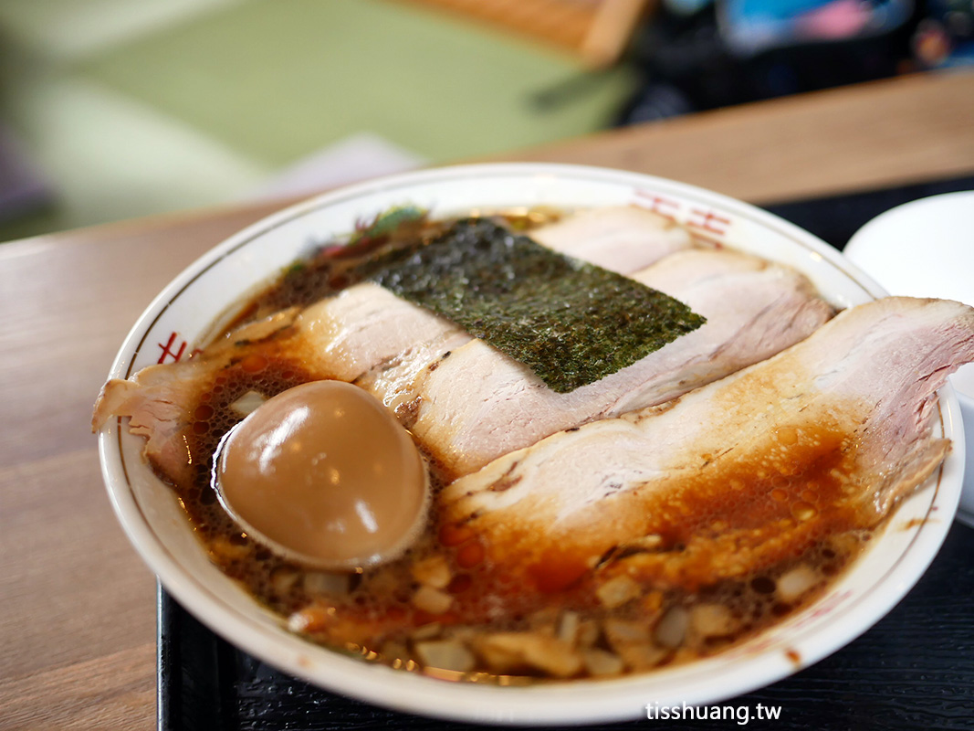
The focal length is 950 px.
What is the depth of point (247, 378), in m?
0.23
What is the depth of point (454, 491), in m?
0.20
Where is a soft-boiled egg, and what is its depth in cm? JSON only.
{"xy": [324, 477], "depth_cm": 18.8}
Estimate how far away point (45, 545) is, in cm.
22.2
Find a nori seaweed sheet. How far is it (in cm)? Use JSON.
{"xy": [536, 303], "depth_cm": 24.0}
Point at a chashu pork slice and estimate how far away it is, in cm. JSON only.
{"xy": [354, 334], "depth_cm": 23.4}
